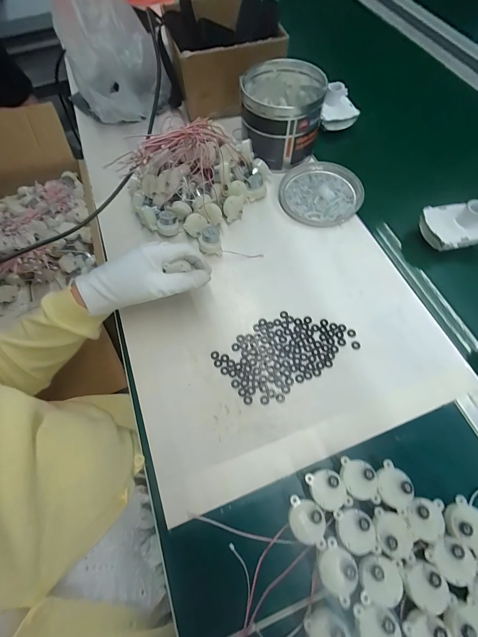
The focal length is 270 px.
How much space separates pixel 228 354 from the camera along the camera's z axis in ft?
1.113

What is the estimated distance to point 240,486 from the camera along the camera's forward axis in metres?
0.282

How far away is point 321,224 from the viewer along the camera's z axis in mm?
420

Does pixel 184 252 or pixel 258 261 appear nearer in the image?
pixel 184 252

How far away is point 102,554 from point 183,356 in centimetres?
18.9

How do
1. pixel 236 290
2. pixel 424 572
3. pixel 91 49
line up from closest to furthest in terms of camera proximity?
1. pixel 424 572
2. pixel 236 290
3. pixel 91 49

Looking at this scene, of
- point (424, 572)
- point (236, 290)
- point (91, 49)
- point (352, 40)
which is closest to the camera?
point (424, 572)

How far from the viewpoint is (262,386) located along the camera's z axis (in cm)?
32.4

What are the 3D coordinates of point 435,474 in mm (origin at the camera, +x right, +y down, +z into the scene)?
(197, 156, 273)

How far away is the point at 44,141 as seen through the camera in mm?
1214

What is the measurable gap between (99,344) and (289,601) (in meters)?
0.394

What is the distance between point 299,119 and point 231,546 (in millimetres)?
533

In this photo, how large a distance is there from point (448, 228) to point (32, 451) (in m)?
0.520

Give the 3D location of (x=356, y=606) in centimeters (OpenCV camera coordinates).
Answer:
(9.7, 23.7, 22.4)

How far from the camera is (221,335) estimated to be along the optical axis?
13.78 inches

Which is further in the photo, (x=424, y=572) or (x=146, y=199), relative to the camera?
(x=146, y=199)

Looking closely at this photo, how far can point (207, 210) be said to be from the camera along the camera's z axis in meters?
0.406

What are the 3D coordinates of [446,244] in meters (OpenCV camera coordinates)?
(0.280, -0.101, 0.369)

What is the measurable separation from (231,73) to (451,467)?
649 millimetres

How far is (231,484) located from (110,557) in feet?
0.387

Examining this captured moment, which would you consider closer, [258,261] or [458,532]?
[458,532]

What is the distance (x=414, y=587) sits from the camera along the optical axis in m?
0.228

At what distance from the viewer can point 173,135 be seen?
357 mm
